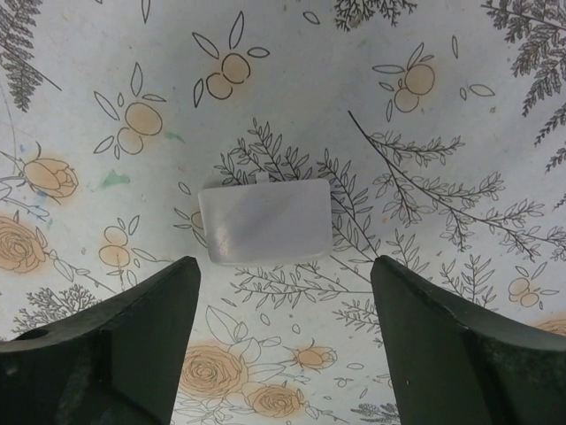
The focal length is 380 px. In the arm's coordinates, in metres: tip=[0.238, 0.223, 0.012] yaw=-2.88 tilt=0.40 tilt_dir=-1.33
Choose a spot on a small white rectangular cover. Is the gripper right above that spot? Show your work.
Small white rectangular cover: at (266, 219)
Spot straight below the gripper: (284, 252)
Offset right in the picture ≈ -0.006 m
Offset up in the picture ≈ 0.015 m
Picture right, in the arm's axes = (cos(yaw), sin(yaw)) = (cos(-2.88), sin(-2.88)) = (-0.966, -0.259)
Picture up, in the arm's axes = (-sin(yaw), cos(yaw)) = (0.259, -0.966)
Move = offset right × picture right + offset up × picture up = -0.006 × (-0.966, -0.259) + 0.015 × (0.259, -0.966) = (0.010, -0.013) m
Goal = tip + move = (0.238, 0.223) + (0.010, -0.013) = (0.248, 0.210) m
Length of the move = √(0.010² + (-0.013)²) = 0.016 m
Lined up (within 0.02 m)? 0.016 < 0.02, so yes
